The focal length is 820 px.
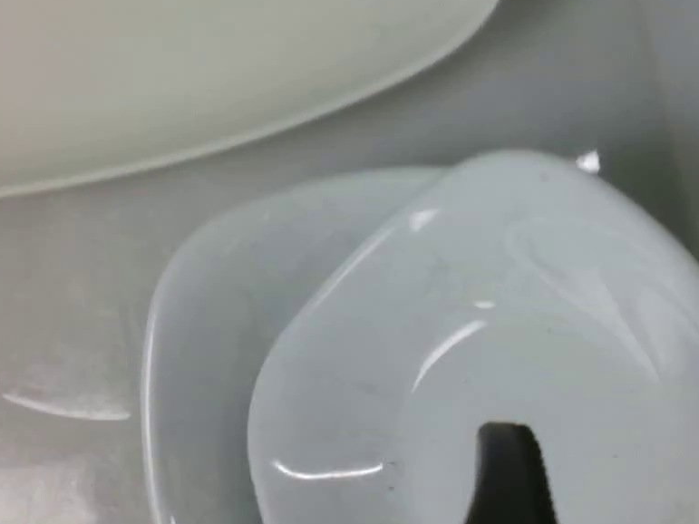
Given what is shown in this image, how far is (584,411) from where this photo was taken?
199 millimetres

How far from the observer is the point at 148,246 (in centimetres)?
26.2

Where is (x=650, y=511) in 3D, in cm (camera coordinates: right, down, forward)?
(7.0, 5.8, 18.7)

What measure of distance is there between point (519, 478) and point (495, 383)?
4.51 inches

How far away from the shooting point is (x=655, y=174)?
0.239 meters

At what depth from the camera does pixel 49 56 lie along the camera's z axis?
26.1 cm

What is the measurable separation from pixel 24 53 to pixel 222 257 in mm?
105

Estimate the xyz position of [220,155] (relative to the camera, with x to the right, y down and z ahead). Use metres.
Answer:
(-0.040, -0.033, 0.258)

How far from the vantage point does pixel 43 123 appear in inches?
9.96

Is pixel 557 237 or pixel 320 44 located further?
pixel 320 44

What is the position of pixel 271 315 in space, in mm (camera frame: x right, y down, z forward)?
(-22, 15, 230)

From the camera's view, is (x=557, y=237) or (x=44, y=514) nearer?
(x=557, y=237)

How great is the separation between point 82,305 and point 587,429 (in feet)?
0.526

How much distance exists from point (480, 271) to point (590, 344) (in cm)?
3.3

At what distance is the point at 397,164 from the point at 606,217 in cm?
8.0

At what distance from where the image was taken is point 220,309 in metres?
0.221

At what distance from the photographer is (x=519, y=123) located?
0.246 meters

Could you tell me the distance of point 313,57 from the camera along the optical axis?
0.790ft

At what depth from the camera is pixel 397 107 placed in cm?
25.1

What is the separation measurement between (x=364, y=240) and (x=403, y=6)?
0.069 meters

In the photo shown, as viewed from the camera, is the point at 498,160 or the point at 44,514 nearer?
the point at 498,160
